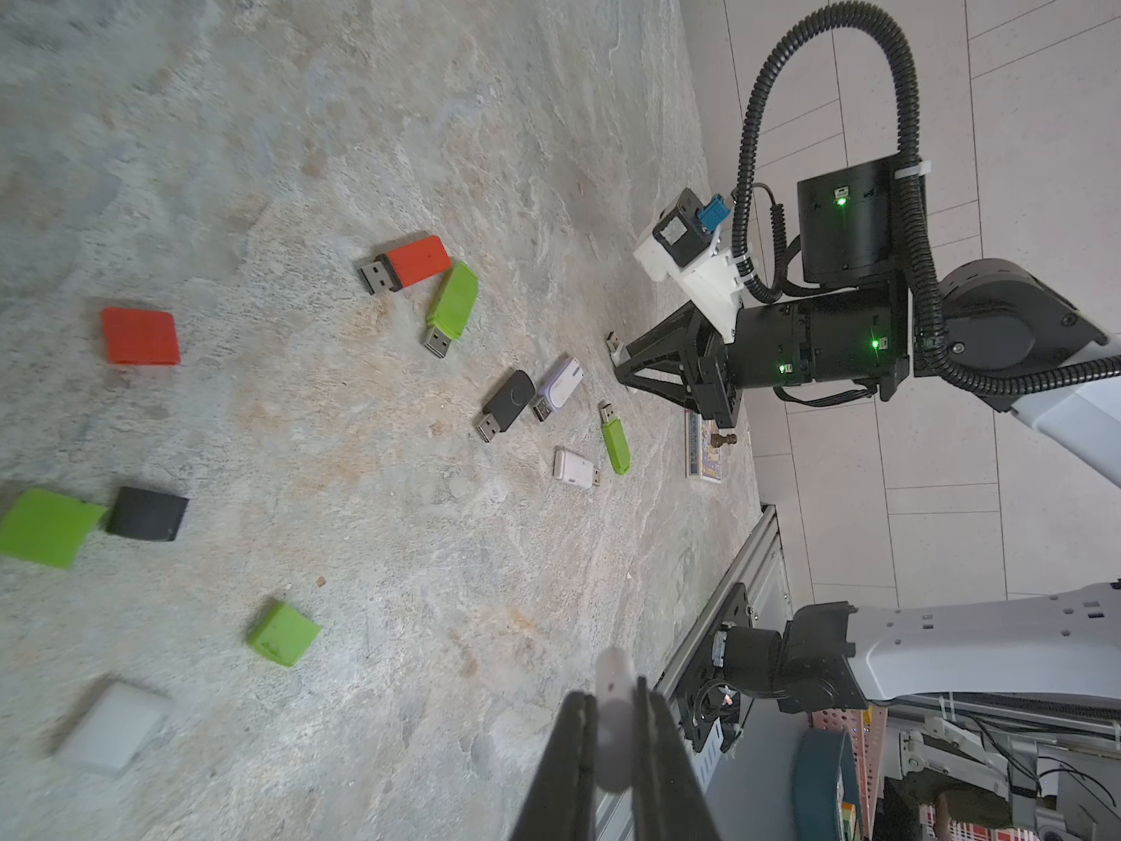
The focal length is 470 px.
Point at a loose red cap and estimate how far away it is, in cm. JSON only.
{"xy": [140, 336], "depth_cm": 15.2}
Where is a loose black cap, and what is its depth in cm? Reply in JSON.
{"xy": [146, 512], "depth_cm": 14.7}
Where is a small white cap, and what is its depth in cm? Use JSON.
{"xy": [615, 723], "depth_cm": 8.3}
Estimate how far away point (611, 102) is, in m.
0.437
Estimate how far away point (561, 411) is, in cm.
33.6
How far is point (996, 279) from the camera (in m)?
0.283
